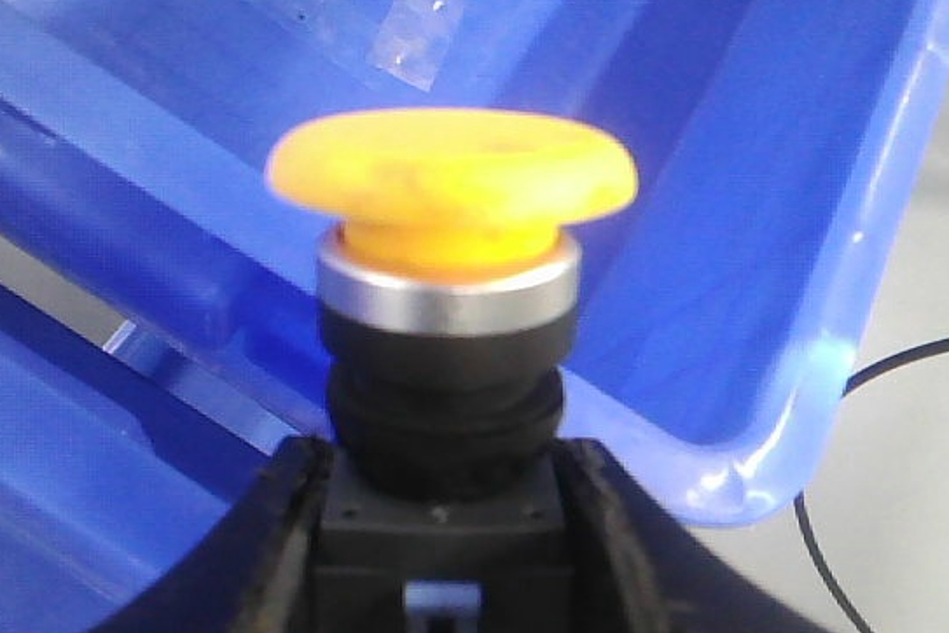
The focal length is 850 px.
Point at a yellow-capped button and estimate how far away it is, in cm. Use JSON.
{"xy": [444, 193], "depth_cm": 8.8}
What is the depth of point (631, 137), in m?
0.39
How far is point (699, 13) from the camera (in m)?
0.43
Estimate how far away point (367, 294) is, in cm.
9.4
